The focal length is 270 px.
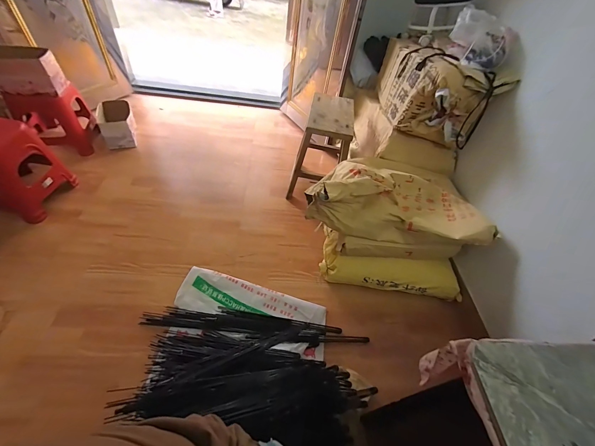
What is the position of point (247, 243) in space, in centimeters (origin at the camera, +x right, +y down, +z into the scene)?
(-27.8, 11.2, 152.7)

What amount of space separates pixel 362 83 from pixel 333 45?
34.7cm

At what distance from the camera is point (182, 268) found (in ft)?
4.318

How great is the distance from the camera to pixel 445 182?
1389 millimetres

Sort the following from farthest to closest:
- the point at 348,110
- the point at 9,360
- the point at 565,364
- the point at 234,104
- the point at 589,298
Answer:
the point at 234,104 → the point at 348,110 → the point at 9,360 → the point at 589,298 → the point at 565,364

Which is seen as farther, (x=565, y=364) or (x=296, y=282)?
(x=296, y=282)

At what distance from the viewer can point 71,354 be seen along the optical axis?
106.3 cm

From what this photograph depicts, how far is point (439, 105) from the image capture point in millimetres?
1217

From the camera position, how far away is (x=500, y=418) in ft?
1.199

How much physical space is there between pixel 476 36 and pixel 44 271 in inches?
87.13

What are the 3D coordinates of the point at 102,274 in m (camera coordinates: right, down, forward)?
(-0.907, 0.239, 1.266)

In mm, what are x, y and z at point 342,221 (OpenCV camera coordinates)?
(183, -6, 1099)

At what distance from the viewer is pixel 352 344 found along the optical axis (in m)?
1.204

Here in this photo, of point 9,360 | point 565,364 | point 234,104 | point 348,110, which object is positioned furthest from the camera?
point 234,104

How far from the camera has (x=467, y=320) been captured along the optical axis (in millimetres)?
1321

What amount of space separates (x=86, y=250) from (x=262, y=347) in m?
1.042

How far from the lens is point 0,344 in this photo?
40.89 inches

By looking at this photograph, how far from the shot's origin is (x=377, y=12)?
2.042m

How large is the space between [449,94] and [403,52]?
0.445 meters

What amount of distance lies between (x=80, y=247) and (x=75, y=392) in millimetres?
671

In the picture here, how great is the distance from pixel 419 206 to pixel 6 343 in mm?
1770

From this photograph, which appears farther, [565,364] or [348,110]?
[348,110]

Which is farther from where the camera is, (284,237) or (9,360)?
(284,237)
